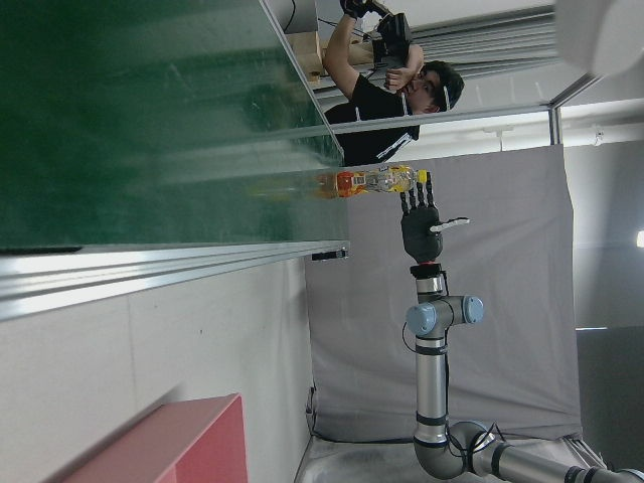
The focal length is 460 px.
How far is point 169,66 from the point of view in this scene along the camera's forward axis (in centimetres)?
25.1

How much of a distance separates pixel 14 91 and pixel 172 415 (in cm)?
50.8

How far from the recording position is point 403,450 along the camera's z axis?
1557mm

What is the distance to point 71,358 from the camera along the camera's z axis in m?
0.453

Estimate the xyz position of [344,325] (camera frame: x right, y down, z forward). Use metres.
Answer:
(0.076, 0.307, 1.687)

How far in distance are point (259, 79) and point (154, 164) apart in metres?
0.254

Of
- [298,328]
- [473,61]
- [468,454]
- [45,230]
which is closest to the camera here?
[45,230]

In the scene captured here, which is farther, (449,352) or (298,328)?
(449,352)

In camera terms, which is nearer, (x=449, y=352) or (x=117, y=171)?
(x=117, y=171)

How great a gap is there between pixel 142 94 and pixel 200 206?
81mm

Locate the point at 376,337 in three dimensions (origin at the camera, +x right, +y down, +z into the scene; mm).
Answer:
(192, 348, 1672)

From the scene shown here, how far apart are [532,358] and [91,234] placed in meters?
1.697

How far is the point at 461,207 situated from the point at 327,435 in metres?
0.937

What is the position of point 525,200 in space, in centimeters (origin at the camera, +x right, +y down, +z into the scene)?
(69.8, -13.9, 160.3)

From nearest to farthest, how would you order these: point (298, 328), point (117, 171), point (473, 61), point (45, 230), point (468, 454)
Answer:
1. point (45, 230)
2. point (117, 171)
3. point (468, 454)
4. point (298, 328)
5. point (473, 61)

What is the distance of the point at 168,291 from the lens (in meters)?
0.663

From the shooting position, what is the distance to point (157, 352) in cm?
61.8

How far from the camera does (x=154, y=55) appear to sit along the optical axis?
233 mm

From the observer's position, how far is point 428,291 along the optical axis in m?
1.288

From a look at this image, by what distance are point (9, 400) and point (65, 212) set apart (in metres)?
0.305

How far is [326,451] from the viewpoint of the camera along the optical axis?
1513 mm

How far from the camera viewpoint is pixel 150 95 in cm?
22.6
